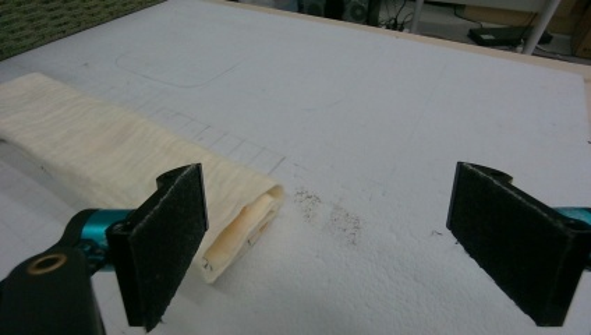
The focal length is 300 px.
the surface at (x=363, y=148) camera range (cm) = 23.5
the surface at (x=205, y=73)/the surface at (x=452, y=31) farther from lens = surface at (x=452, y=31)
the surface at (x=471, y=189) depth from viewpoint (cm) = 8.9
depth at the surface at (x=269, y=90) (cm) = 30.0
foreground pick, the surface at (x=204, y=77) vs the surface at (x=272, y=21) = surface at (x=204, y=77)
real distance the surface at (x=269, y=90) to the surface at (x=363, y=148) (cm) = 11.9
